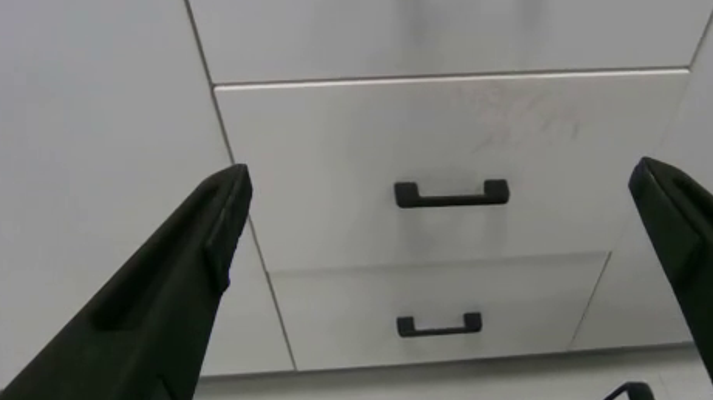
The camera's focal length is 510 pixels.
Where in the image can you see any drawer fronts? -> x=449, y=155
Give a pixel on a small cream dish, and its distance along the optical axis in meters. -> No small cream dish in view, so I can't say.
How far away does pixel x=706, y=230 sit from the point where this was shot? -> 0.094 m
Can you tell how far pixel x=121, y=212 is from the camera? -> 0.464 m
